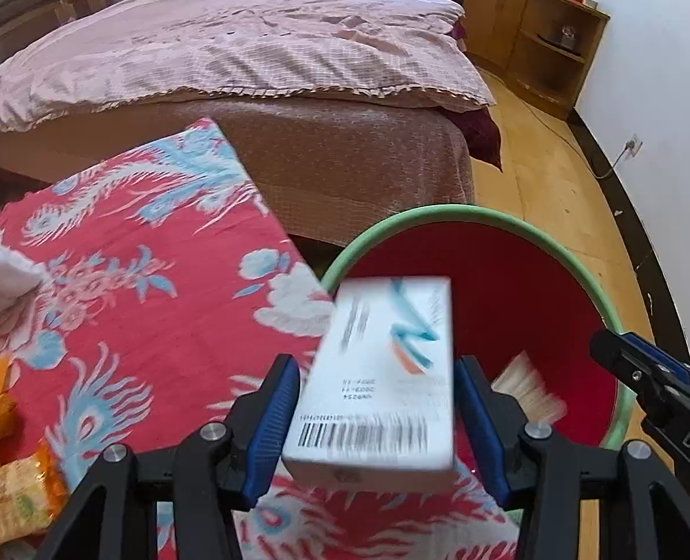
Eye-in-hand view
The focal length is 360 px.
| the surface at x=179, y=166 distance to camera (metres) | 0.28 |
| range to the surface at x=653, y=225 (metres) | 0.94 |
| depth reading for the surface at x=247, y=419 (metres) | 0.08 |
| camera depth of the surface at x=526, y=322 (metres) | 0.32 |
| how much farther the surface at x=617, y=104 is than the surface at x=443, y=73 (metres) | 0.65 |
